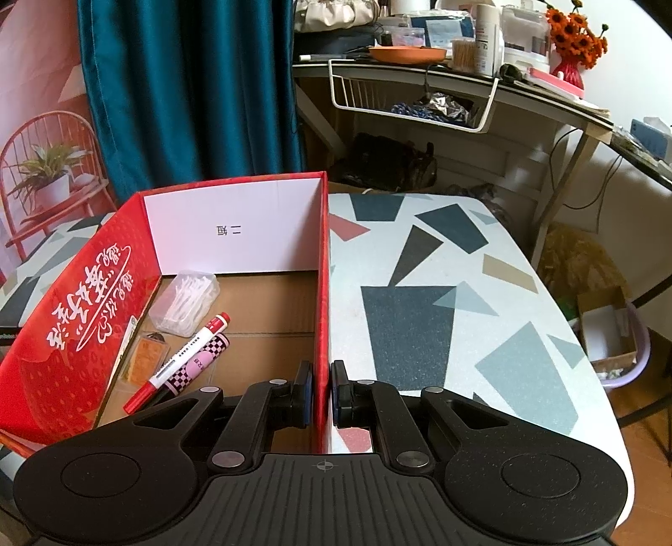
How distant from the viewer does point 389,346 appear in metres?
0.297

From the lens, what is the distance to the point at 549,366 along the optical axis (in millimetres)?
262

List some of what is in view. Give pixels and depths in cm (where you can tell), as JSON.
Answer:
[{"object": "wire basket", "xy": [411, 101]}, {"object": "red-capped marker", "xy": [185, 357], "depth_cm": 26.3}, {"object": "orange packet", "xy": [145, 361], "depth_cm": 27.6}, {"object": "cardboard box", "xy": [608, 340]}, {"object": "red box", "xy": [322, 294]}, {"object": "table", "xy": [440, 294], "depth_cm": 34.7}]

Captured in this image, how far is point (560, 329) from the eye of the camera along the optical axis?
29.8 cm

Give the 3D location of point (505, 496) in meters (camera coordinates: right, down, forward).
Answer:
(0.034, 0.037, 0.041)

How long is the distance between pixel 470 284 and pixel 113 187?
0.680 metres

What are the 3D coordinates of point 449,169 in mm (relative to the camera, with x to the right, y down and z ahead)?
(450, -442, 985)

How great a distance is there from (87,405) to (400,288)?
1.147 feet

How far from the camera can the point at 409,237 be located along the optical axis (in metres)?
0.437

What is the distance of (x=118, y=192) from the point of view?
54.5 cm

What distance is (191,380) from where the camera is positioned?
26.1 centimetres

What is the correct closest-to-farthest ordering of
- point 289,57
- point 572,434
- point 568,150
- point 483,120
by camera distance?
1. point 572,434
2. point 483,120
3. point 289,57
4. point 568,150

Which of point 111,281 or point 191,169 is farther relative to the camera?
point 191,169

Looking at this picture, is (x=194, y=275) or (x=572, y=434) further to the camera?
(x=194, y=275)

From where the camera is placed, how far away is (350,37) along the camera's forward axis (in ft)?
1.898

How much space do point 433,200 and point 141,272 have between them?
0.484 m

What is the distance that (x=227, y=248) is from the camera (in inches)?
13.60

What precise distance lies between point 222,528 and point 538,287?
44.3 cm
